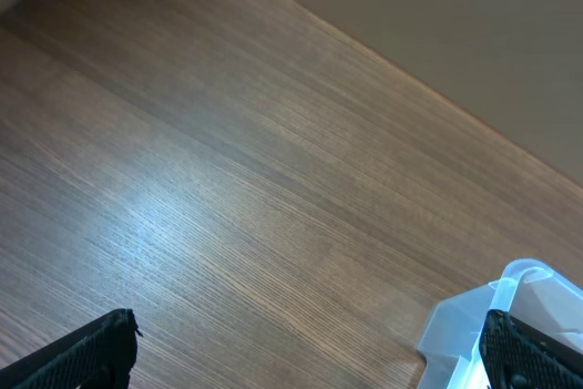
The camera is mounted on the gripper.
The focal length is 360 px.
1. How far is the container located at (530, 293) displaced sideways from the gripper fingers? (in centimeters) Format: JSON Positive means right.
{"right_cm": 18.8}
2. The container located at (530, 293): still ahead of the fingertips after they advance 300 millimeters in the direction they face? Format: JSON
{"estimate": false}
